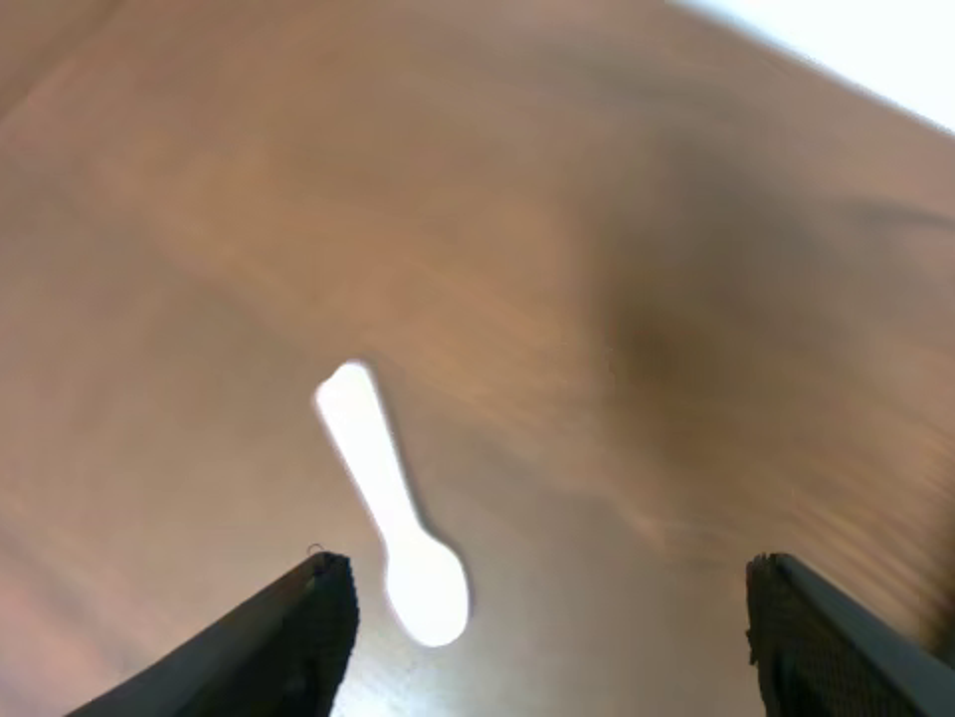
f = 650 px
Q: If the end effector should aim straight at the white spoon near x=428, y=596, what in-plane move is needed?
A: Correction is 2 inches to the left and 7 inches down.
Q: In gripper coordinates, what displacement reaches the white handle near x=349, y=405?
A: Using the gripper's own axes, the move from the fingertips to the white handle near x=349, y=405 is 4 inches to the left, 5 inches down and 10 inches forward.
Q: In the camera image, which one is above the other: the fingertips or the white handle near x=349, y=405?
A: In the camera image, the white handle near x=349, y=405 is above the fingertips.
